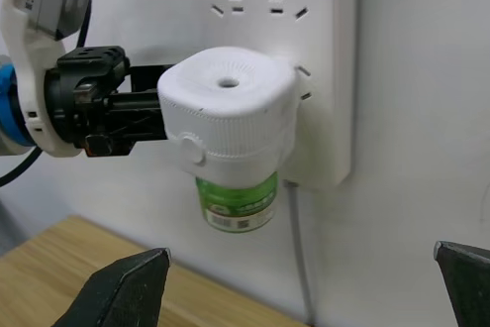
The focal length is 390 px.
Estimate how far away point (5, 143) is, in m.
0.226
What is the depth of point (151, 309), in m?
0.087
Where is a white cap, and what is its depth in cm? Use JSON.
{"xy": [228, 99], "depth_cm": 15.5}
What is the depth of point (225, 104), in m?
0.152
